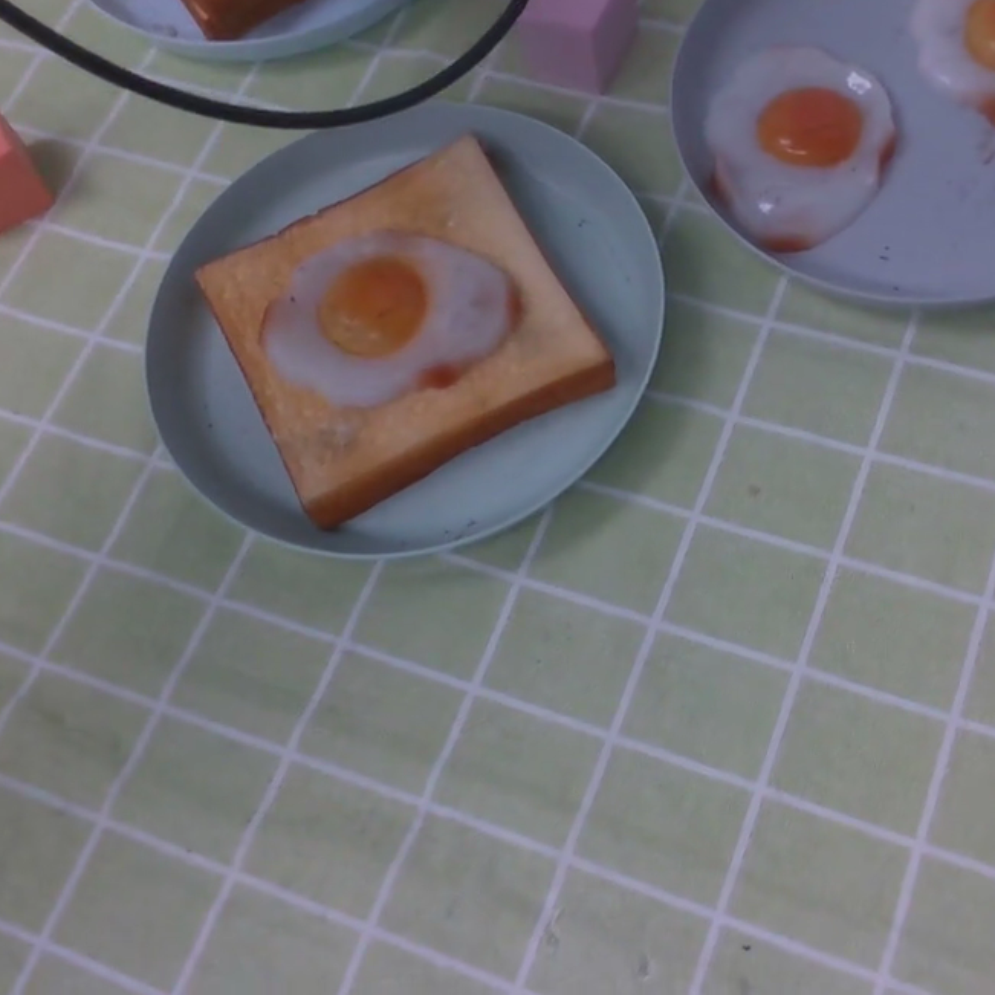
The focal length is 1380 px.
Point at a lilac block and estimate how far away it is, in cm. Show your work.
Location: (581, 14)
Edge pixels: (531, 0), (629, 42)
Size in the image = √((629 - 531)² + (42 - 0)²) = 107 px
Actual size ≈ 4.2 cm
Depth = focal length × actual size / size in the image = 1380 × 4.2 / 107 = 54.2 cm
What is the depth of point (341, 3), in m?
0.58
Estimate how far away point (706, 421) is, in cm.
47.3
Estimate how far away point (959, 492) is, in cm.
44.9
